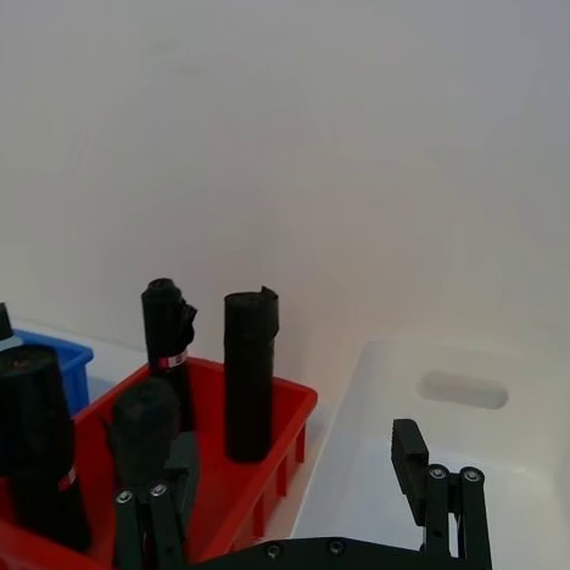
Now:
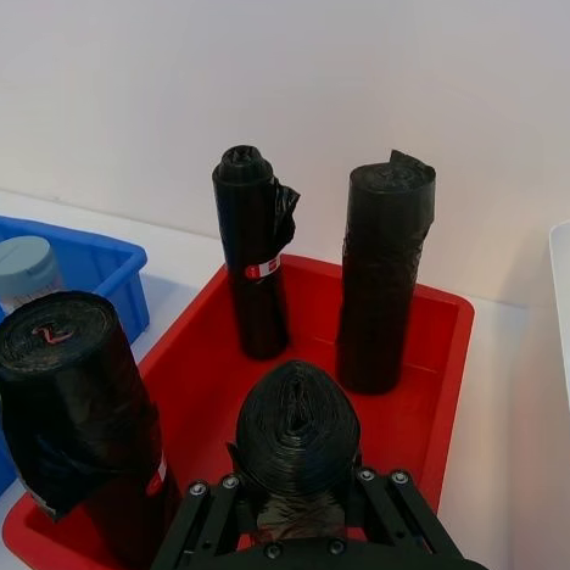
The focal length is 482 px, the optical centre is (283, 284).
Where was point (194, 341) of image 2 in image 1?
hidden
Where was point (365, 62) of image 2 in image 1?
[258, 232]
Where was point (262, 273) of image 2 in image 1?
[170, 364]
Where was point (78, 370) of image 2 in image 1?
[31, 381]
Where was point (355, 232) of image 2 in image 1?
[227, 334]
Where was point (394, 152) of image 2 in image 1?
[263, 287]
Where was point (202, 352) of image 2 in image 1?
hidden
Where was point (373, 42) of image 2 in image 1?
[262, 220]
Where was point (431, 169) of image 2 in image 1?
[275, 295]
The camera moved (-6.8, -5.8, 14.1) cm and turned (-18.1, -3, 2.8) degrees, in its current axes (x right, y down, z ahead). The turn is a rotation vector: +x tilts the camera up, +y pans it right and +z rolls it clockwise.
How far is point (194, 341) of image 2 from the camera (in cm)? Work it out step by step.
In image 1: hidden, so can't triangulate
Depth by eye: about 32.3 cm
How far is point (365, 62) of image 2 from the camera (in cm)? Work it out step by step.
In image 1: (258, 232)
Lens distortion: small
Corrected for the turn = (258, 232) rotated by (18.1, 3, -2.8) degrees = (276, 68)
Disparity in x = 276 - 365 = -89 px
Pixels from centre = 276 - 283 = -7 px
Depth = (focal length * move right - pixels from centre * move ahead) / disparity = (482 * (-6.8) - (-7) * 14.1) / (-89) = (-3277.6 - (-98.7)) / (-89) = -3178.9 / (-89) = 35.7 cm
